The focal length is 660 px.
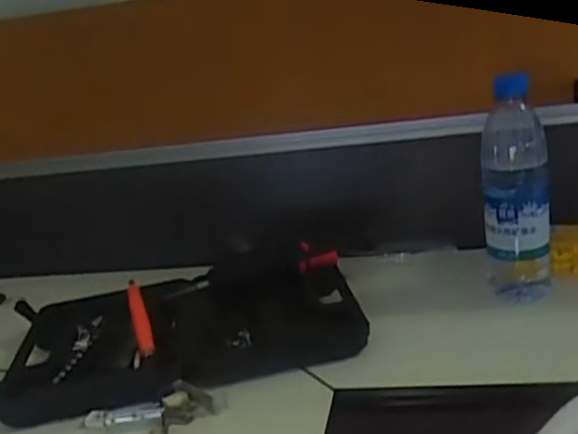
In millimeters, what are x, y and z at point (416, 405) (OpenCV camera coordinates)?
(108, 159, 550)

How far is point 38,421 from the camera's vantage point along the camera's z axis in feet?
1.892

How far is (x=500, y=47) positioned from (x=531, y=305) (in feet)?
0.840

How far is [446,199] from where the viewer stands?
778 millimetres

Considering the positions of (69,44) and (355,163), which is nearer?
(69,44)

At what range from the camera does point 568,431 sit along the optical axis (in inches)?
12.14

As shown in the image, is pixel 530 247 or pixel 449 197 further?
pixel 449 197

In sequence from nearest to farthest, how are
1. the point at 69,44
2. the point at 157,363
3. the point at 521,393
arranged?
the point at 521,393 < the point at 157,363 < the point at 69,44

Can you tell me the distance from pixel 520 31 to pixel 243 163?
34.4 cm

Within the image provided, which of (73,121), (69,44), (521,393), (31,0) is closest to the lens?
(521,393)

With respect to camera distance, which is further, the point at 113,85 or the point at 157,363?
the point at 113,85

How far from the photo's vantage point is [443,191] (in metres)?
0.778

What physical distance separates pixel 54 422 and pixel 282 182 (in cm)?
35.8

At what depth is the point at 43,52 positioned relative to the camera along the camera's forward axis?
28.32 inches

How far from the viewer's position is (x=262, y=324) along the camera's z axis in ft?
2.138

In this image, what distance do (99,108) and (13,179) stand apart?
0.148 m

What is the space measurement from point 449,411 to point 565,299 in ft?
0.626

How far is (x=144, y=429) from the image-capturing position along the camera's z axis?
0.542 meters

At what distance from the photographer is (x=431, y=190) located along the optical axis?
2.556ft

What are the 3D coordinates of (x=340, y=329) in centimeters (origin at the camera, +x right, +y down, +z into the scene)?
(4.9, 10.6, 61.6)

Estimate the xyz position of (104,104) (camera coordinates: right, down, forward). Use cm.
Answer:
(-22.6, -13.8, 81.6)

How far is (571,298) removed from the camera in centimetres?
64.5

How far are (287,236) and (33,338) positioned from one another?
1.020 ft
